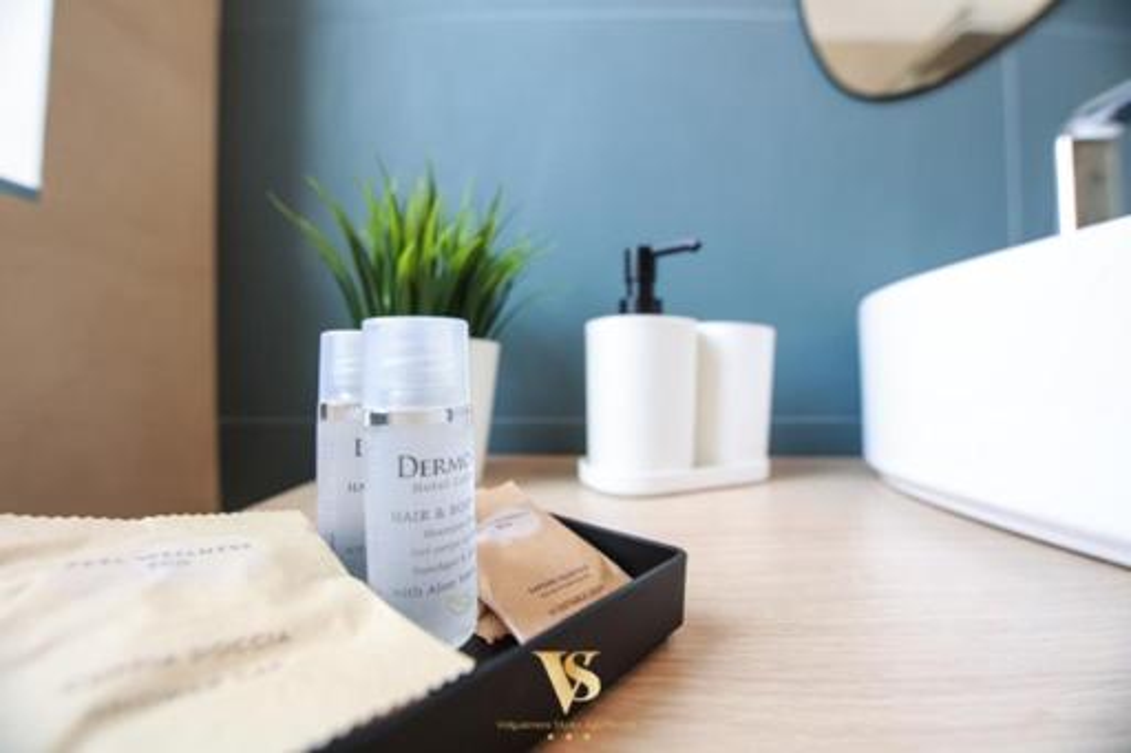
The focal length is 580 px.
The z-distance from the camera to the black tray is fifteen centimetres.
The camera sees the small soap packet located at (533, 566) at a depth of nineteen centimetres.
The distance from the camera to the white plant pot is thirty-five centimetres.
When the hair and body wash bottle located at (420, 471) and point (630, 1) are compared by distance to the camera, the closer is the hair and body wash bottle located at (420, 471).
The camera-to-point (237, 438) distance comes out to forty-three centimetres.
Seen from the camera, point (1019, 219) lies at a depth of forty-three centimetres.
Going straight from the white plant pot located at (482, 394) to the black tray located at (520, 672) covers twenty-two centimetres.
